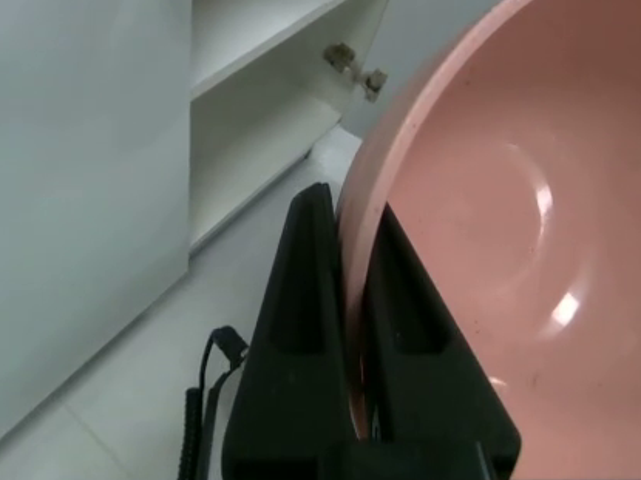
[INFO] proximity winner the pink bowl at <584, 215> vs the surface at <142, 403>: The pink bowl at <584, 215>
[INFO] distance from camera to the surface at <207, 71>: 0.440 m
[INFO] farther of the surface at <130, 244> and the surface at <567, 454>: The surface at <130, 244>
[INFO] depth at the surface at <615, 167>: 0.166 m
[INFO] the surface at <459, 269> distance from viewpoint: 0.165 m
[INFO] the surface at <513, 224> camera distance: 0.169 m
